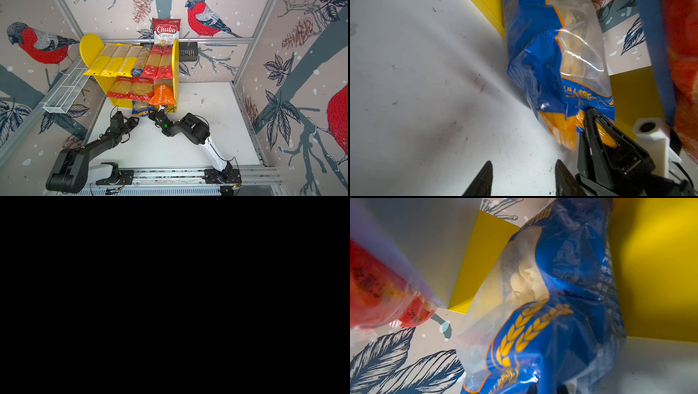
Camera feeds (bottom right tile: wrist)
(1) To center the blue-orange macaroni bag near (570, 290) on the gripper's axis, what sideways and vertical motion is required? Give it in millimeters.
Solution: In the plane normal to the approach direction, the tool must move to align with the blue-orange macaroni bag near (570, 290) by 16 mm to the right and 30 mm up.
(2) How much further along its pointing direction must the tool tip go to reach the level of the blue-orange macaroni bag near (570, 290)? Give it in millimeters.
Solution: Projected onto the approach axis, the distance from the fingertips to the blue-orange macaroni bag near (570, 290) comes to 41 mm.
